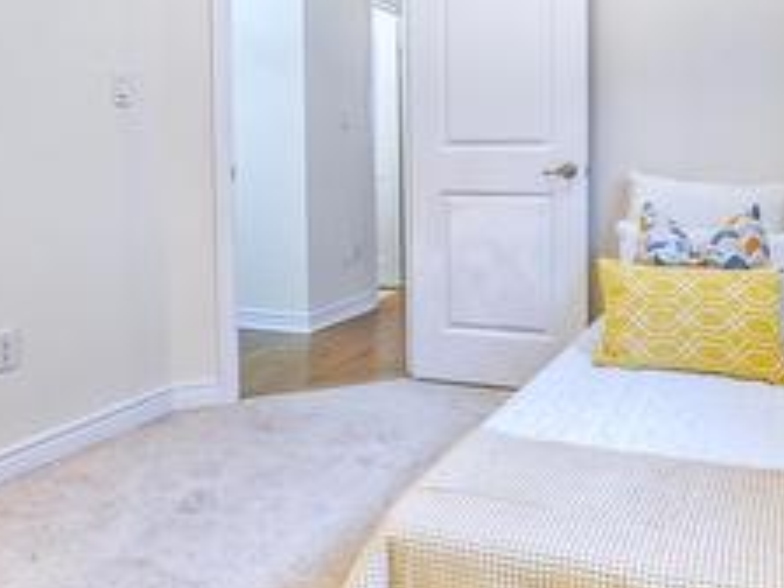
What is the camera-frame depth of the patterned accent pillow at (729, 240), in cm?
268.0
